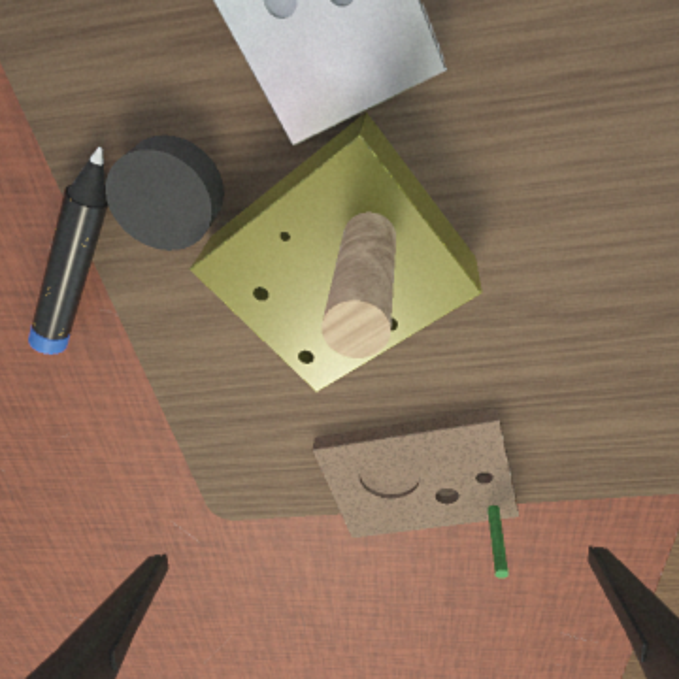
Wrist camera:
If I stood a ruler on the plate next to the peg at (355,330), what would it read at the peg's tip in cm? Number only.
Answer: 6.3
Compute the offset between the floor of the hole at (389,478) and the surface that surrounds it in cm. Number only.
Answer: 0.3
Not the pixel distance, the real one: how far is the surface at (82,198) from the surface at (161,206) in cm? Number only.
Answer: 3.4
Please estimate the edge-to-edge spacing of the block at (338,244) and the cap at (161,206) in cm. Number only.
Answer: 0.5
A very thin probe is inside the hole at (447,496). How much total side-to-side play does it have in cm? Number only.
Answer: 1.3
